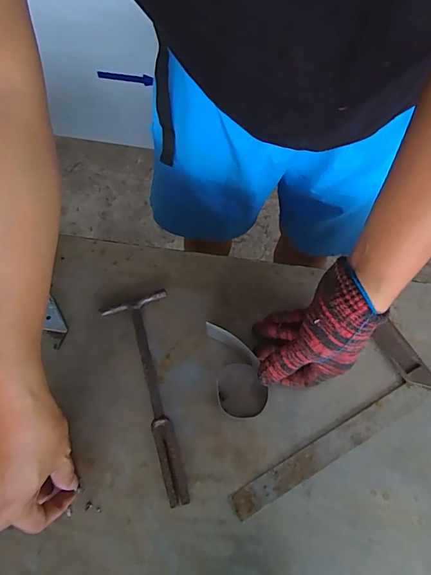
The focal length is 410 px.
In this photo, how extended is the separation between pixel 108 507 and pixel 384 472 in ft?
0.922

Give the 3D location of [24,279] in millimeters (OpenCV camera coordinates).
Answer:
(-148, -6, 316)

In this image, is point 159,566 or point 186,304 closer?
point 159,566

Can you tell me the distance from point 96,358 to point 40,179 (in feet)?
0.739

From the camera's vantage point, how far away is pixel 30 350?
0.328 meters

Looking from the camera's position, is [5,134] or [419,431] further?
[419,431]

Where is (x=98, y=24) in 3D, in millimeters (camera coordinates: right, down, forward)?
(-282, -636, 987)

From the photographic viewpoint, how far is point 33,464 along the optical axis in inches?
13.01

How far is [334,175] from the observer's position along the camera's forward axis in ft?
1.863

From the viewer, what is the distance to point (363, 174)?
1.859 ft

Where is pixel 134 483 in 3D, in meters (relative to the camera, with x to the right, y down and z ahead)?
(-0.082, 0.200, 0.417)

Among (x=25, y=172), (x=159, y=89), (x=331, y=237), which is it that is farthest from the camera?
(x=331, y=237)

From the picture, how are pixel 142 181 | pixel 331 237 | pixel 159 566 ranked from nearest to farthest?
pixel 159 566
pixel 331 237
pixel 142 181

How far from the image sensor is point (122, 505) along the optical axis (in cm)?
41.0

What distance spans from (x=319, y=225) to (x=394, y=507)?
16.97 inches

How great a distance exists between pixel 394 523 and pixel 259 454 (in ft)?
0.471

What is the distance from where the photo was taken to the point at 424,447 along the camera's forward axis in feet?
1.394

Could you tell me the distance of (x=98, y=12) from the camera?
3.095 ft

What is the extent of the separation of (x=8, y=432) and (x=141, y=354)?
16.5 cm

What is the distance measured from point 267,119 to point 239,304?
8.14 inches

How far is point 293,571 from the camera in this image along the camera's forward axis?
38.5 cm

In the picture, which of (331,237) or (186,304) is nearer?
(186,304)

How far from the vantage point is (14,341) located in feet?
1.040
